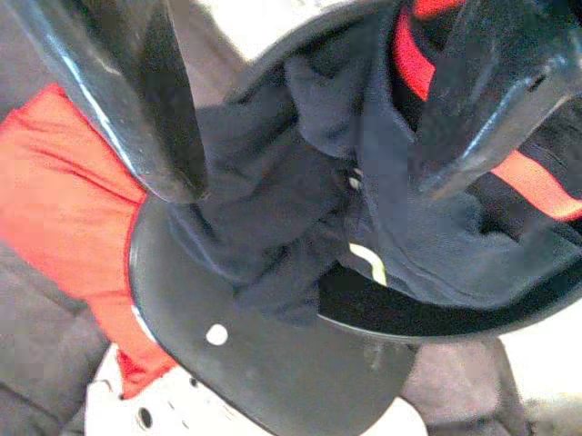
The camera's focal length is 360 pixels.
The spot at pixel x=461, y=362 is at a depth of 29.2 in.
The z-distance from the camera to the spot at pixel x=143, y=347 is 30.1 in.
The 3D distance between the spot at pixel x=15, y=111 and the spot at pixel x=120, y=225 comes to 10.9 in.
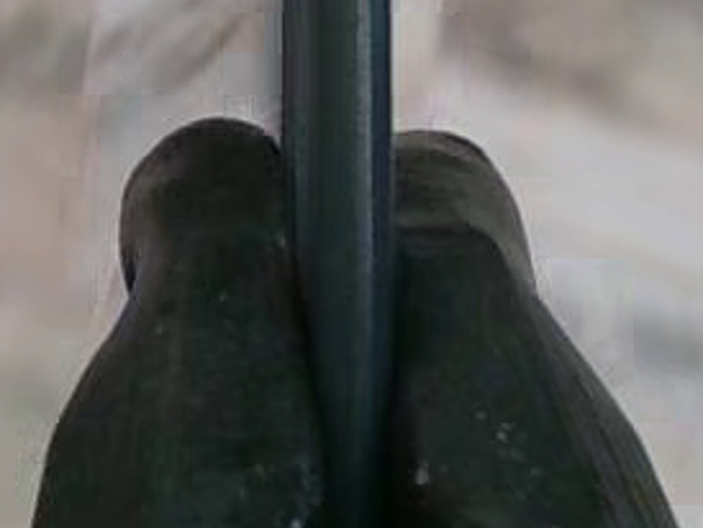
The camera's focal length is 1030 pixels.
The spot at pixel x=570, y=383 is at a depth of 2.7 in.
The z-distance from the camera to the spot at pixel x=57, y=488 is 2.4 in.
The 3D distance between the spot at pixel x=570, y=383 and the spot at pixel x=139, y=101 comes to 35.7 in.
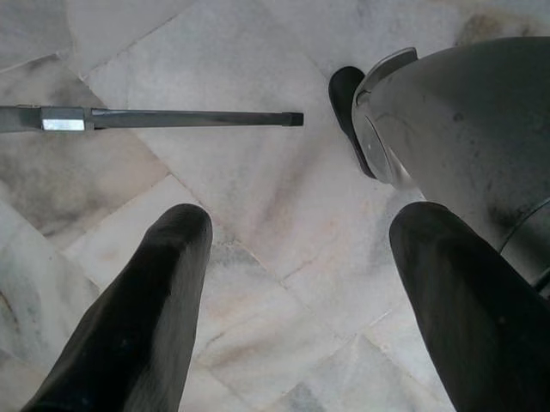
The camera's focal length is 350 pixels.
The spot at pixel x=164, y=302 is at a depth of 2.5 in.
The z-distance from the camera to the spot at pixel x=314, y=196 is 24.2 in.
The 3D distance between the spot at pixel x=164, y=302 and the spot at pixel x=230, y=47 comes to 22.7 in.
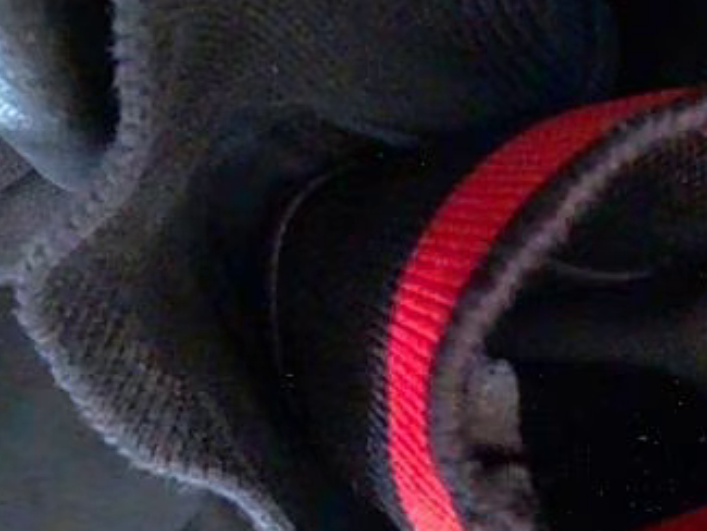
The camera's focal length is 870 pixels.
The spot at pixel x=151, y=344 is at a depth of 2.6 in.
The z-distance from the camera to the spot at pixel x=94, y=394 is 2.3 in.
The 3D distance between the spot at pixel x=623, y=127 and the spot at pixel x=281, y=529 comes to 1.6 in.
